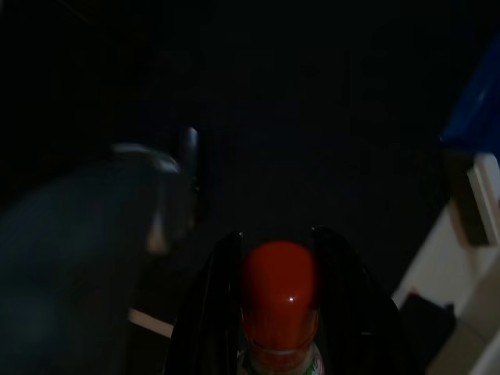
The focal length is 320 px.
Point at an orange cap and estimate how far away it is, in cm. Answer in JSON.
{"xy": [280, 288], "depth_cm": 8.1}
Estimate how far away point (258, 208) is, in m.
0.60
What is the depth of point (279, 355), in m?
0.09
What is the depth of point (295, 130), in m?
0.59
